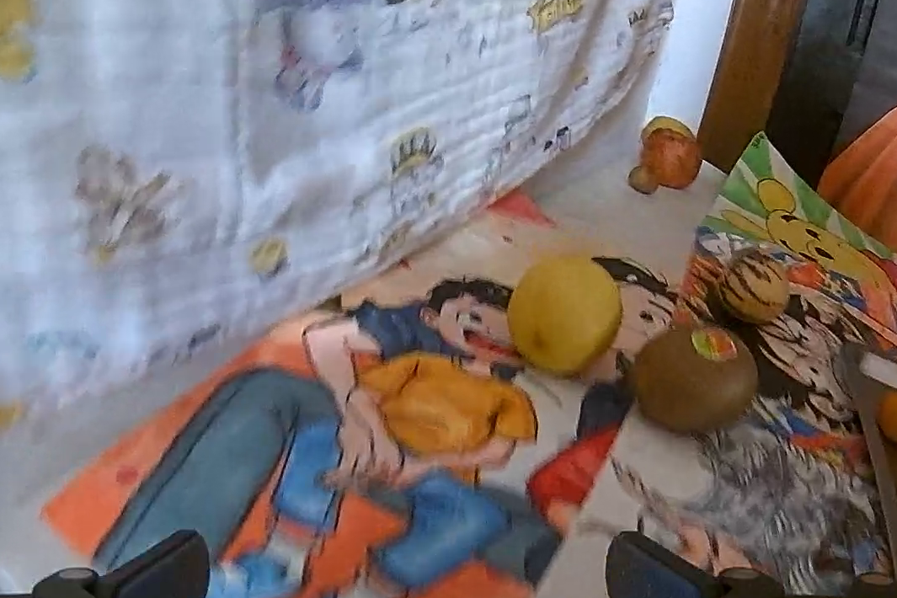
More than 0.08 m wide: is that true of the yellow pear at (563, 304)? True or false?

false

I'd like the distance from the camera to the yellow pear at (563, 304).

27.1 cm

